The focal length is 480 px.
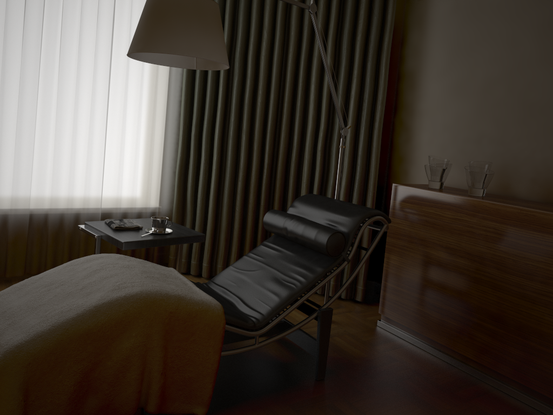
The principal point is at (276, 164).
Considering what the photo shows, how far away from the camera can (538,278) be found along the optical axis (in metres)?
2.17

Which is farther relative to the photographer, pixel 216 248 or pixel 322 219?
pixel 216 248

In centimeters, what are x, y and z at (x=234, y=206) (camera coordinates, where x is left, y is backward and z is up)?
(32, -358, -32)

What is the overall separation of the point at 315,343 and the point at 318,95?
70.2 inches

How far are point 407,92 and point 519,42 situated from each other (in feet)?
2.73

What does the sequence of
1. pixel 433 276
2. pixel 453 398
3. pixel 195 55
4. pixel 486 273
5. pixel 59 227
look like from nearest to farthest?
pixel 195 55 < pixel 453 398 < pixel 486 273 < pixel 433 276 < pixel 59 227

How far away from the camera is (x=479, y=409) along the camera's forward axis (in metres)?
2.12

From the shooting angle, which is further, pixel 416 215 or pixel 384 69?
pixel 384 69

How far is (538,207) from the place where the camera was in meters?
2.28

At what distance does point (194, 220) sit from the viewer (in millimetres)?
3647

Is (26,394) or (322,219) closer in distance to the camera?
(26,394)

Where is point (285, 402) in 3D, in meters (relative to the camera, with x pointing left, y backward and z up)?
(-0.04, -2.03, -1.01)

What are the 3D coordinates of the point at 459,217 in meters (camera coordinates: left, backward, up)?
(-0.97, -2.52, -0.28)

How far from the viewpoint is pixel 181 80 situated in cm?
366

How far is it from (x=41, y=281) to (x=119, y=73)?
6.02 ft

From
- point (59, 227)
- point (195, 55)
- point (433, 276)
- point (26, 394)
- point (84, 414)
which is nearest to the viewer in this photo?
point (26, 394)

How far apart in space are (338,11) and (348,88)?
54cm

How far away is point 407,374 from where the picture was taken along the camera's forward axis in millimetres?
2378

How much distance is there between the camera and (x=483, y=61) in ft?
9.58

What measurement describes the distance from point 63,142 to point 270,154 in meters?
1.42

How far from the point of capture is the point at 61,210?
3.29 metres

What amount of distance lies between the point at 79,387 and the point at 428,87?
2686 millimetres

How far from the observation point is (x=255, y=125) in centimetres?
349
